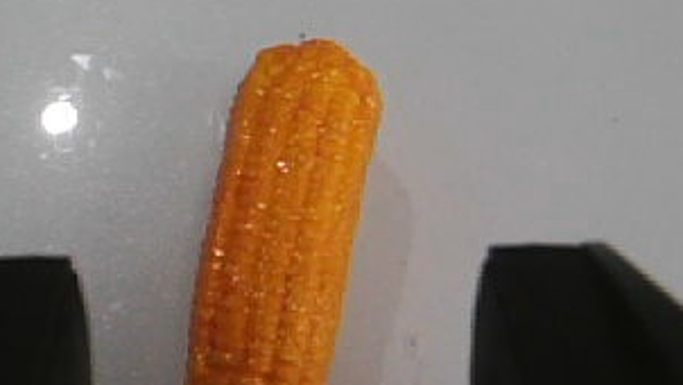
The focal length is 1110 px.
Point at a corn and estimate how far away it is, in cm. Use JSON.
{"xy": [310, 103], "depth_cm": 33.0}
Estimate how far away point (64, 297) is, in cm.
10.4
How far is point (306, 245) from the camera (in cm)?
30.8
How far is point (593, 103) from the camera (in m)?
0.377
